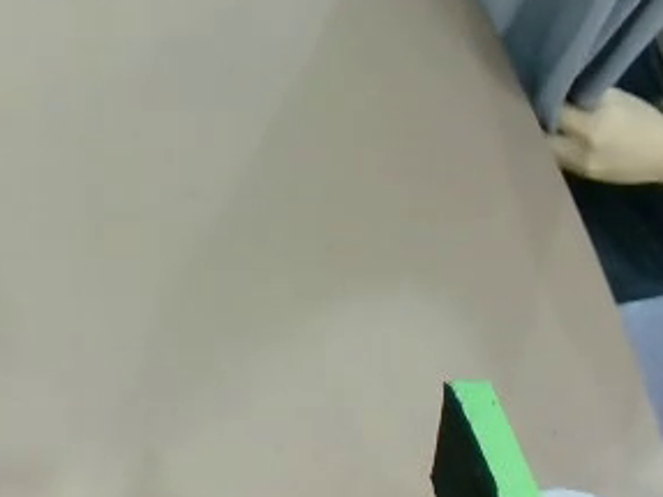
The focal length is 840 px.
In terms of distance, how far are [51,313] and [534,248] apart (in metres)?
0.327

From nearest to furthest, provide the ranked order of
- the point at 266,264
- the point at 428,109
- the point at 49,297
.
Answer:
the point at 49,297 < the point at 266,264 < the point at 428,109

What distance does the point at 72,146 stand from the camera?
0.457 meters

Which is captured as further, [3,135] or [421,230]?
[421,230]

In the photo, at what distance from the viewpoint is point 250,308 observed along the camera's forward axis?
47.7 centimetres

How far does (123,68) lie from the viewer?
0.483m

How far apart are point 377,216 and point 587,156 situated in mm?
183

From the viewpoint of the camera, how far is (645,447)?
57.5 cm

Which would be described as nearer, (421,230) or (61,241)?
(61,241)

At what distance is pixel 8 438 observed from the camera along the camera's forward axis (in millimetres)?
401

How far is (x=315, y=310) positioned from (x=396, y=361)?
2.35 inches

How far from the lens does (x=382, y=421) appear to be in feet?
1.614

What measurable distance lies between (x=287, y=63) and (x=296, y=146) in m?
0.058

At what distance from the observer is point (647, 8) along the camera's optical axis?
1.685 ft

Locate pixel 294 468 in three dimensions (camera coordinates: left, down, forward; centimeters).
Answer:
(1.9, 12.3, 46.2)

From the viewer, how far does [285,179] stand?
50.8 centimetres

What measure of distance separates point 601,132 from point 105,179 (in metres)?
0.354

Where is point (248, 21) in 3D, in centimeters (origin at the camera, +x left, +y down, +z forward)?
(5.2, -14.6, 52.9)

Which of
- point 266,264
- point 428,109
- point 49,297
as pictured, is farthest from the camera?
point 428,109

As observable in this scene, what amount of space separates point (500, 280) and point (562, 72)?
0.494ft

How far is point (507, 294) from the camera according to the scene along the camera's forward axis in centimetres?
55.5

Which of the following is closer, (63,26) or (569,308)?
(63,26)

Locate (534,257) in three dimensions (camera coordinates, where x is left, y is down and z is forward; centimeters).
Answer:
(-14.2, 0.8, 57.5)
